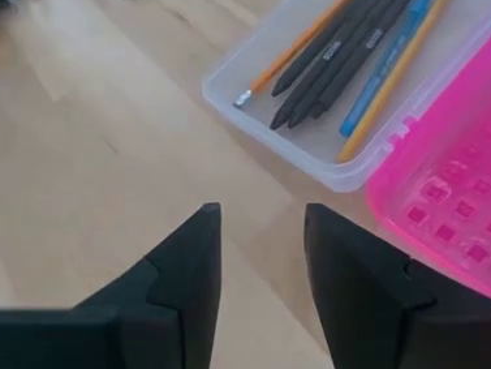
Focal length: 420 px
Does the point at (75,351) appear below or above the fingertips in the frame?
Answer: below
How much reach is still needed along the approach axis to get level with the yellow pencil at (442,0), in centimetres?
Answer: 22.9cm
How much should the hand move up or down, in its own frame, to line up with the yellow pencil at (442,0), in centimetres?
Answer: 5.6cm up
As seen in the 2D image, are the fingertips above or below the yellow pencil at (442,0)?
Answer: below
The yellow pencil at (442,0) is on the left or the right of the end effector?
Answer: right
